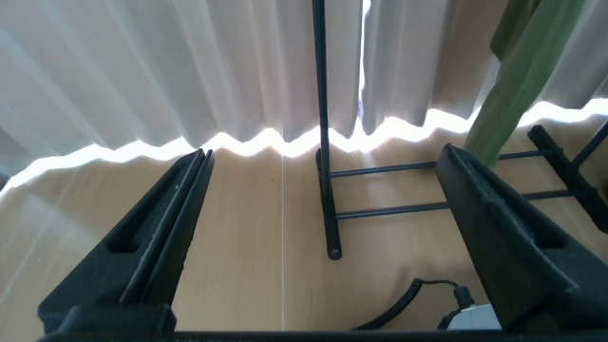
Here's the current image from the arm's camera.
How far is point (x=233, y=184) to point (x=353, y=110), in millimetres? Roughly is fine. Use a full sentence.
distance from point (x=233, y=184) to point (x=353, y=110) is roughly 476mm
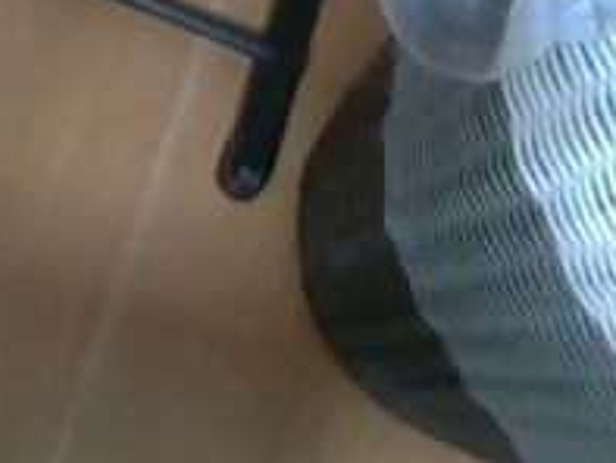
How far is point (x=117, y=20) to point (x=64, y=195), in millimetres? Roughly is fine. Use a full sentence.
distance from point (x=117, y=20) to point (x=64, y=195) is roughly 145mm
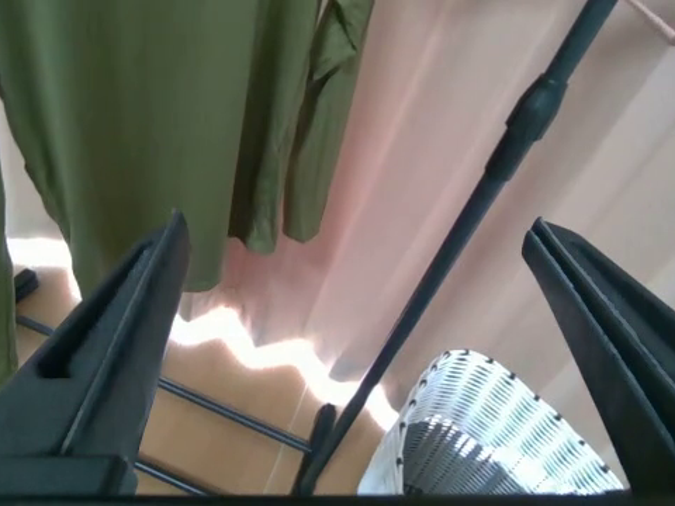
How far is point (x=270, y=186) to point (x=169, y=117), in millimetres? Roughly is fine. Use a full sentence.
distance from point (x=270, y=186) to point (x=169, y=117) is roughly 171mm
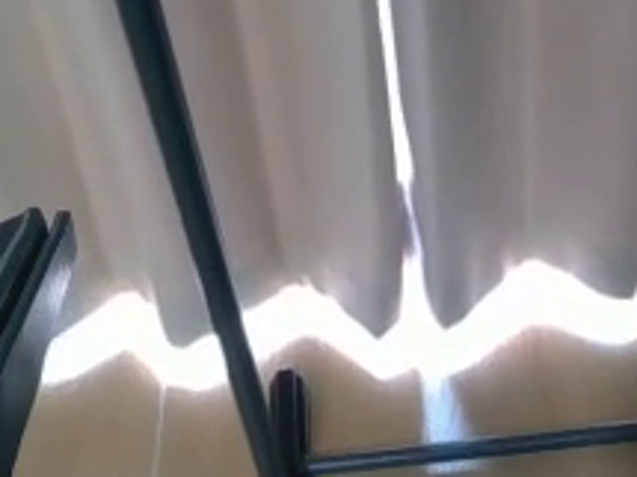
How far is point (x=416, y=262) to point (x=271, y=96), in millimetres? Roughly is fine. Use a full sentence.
distance from point (x=416, y=262) to point (x=271, y=96) is roughly 254mm
